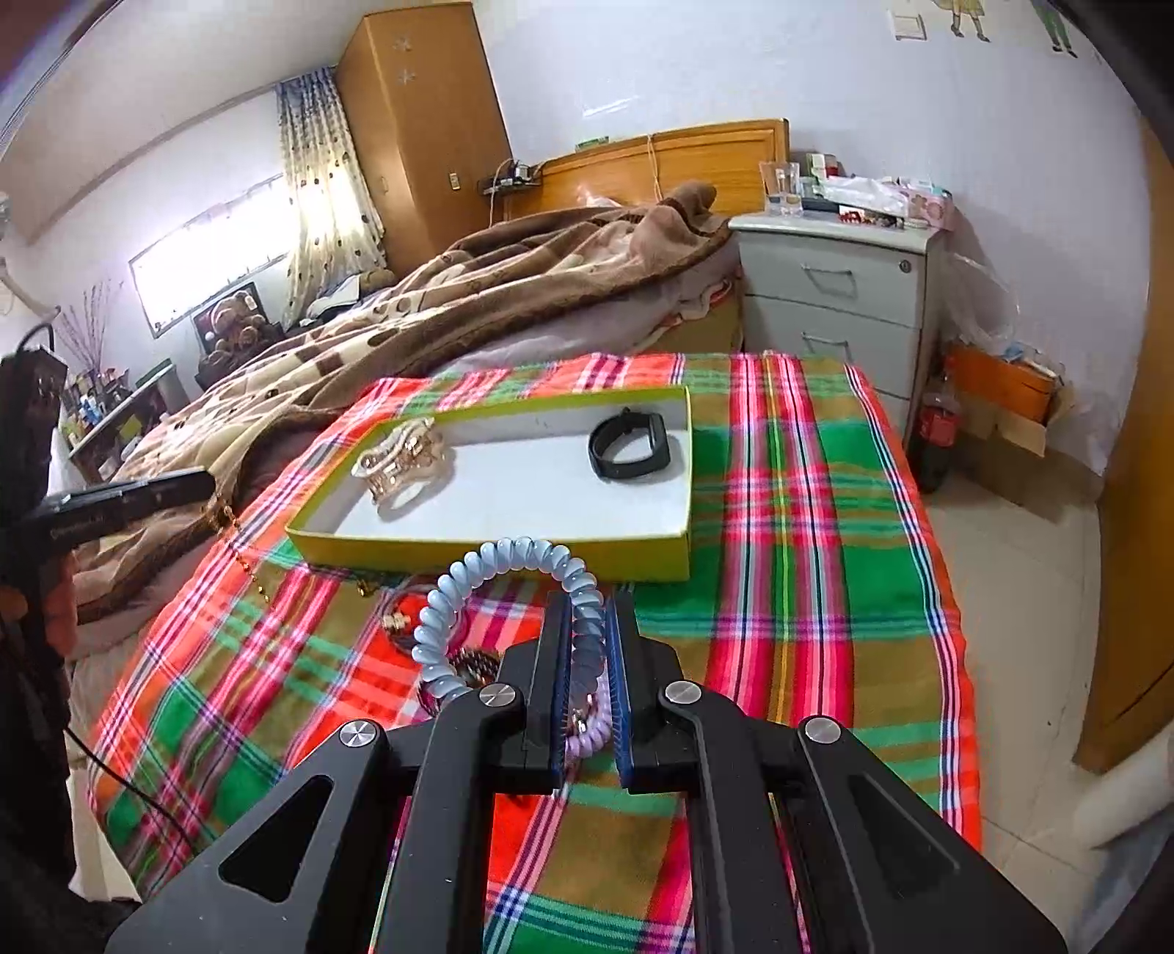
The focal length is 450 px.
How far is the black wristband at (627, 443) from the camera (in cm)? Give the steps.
True size ≈ 5.5 cm
Edge pixels: (589, 453), (666, 434)
Size in the image = √((666 − 589)² + (453 − 434)²) = 79 px
Distance from the camera = focal length × true size ÷ size in the image = 450 × 5.5 ÷ 79 = 31.3 cm
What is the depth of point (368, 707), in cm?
19.5
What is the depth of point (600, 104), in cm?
127.1
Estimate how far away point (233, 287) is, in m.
1.78
